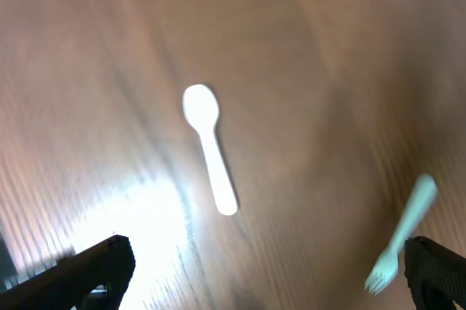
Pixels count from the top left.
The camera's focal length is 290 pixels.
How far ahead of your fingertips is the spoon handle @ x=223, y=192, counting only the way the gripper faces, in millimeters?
Still 225 mm.
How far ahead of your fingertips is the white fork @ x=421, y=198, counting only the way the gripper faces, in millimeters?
Still 237 mm.
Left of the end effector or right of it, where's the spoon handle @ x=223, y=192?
Left, I think.
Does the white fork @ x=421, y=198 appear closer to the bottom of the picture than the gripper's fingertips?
No.
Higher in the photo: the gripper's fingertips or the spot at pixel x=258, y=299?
The gripper's fingertips are higher in the photo.
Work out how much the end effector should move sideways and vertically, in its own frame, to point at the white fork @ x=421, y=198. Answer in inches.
The alignment correction needed for the white fork @ x=421, y=198 in the tool frame is 8.0 in right and 5.9 in down.
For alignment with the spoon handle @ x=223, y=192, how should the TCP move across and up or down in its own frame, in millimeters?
The alignment correction needed for the spoon handle @ x=223, y=192 in the gripper's frame is 50 mm left and 131 mm down.
